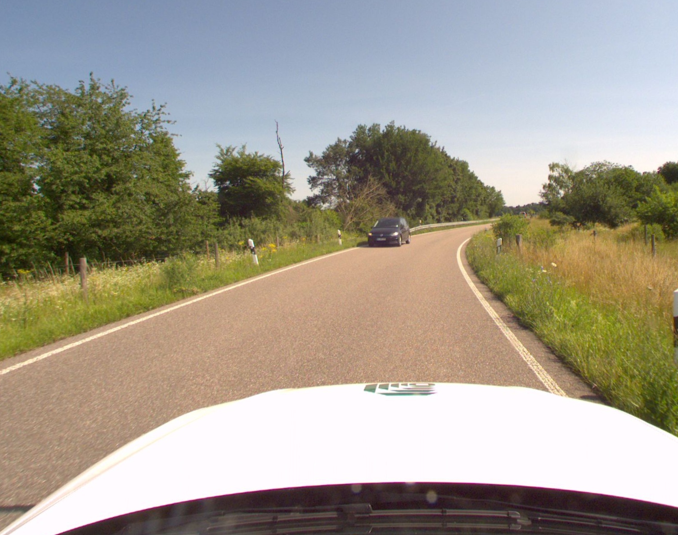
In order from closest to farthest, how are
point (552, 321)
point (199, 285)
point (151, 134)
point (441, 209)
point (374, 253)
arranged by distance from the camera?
point (552, 321), point (199, 285), point (374, 253), point (151, 134), point (441, 209)

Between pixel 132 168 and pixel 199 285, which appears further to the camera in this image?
pixel 132 168

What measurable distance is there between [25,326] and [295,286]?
4.69m

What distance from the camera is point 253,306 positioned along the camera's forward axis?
804 cm

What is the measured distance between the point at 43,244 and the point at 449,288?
69.0ft

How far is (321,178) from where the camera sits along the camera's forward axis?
4959cm

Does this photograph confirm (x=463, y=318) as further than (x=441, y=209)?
No

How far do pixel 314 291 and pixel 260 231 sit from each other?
59.0 feet

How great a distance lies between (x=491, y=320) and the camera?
254 inches

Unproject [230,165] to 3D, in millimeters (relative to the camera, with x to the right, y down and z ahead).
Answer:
(-7276, -7060, 30740)

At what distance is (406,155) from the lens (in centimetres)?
4660

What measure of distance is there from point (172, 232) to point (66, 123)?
271 inches

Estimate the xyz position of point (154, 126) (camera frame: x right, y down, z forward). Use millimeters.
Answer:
(-9693, -7503, 24074)

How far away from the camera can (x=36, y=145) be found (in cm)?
2255

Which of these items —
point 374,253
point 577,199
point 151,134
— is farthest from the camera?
point 577,199

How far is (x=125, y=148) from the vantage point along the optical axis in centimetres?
2417

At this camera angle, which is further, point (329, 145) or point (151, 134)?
point (329, 145)

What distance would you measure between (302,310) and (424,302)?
2123mm

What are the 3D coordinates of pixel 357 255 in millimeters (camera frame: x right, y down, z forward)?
(886, -488, 18066)

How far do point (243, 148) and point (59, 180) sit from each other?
44.8 ft

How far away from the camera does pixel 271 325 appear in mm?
6501

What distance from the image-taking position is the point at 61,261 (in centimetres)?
2263

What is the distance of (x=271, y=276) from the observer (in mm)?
12273
